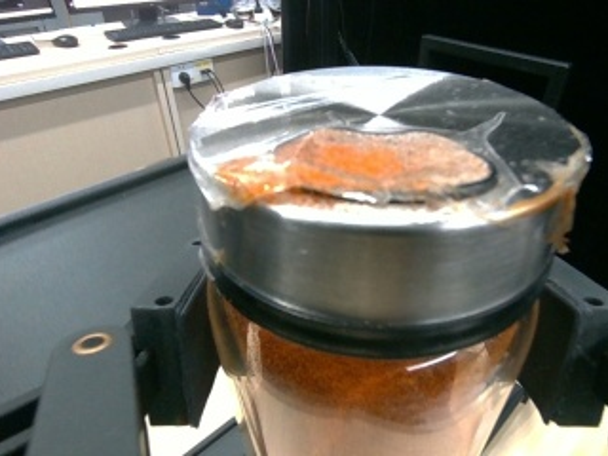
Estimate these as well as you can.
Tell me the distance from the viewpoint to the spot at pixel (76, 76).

Around 1.35 m.

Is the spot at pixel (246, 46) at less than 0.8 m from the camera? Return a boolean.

False

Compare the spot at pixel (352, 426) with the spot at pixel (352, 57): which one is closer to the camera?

It's the spot at pixel (352, 426).

